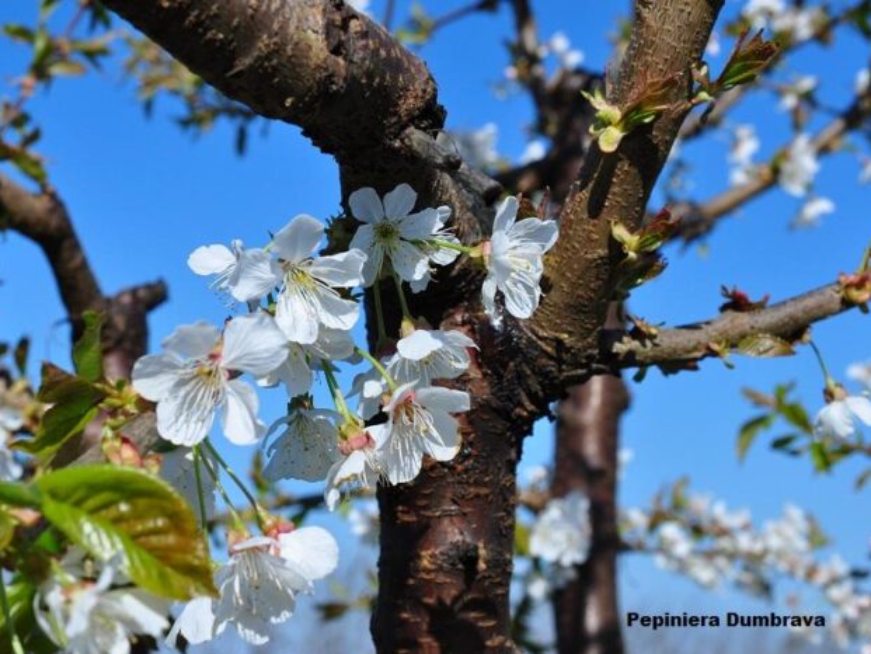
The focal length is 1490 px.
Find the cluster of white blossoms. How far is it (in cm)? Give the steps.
Pixel: (295, 357)
Opposite edges: (173, 639), (509, 197)
Size in pixels = √((509 − 173)² + (639 − 197)²) = 555 px
True size ≈ 14.1 cm
Depth = focal length × true size ÷ size in pixels = 1490 × 14.1 ÷ 555 = 37.9 cm
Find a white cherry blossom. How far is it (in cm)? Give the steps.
Pixel: (260, 585)
Opposite edges: (170, 644), (331, 535)
Size in pixels = √((331 − 170)² + (644 − 535)²) = 194 px
True size ≈ 4.8 cm
Depth = focal length × true size ÷ size in pixels = 1490 × 4.8 ÷ 194 = 36.9 cm
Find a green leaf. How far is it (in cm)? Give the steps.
Pixel: (131, 525)
Opposite edges: (46, 473), (213, 585)
Size in pixels = √((213 − 46)² + (585 − 473)²) = 201 px
True size ≈ 4.2 cm
Depth = focal length × true size ÷ size in pixels = 1490 × 4.2 ÷ 201 = 31.1 cm
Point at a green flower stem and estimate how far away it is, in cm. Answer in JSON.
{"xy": [9, 623], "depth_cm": 33.6}
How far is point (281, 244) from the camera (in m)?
0.371
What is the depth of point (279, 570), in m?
0.368
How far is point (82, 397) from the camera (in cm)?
35.9
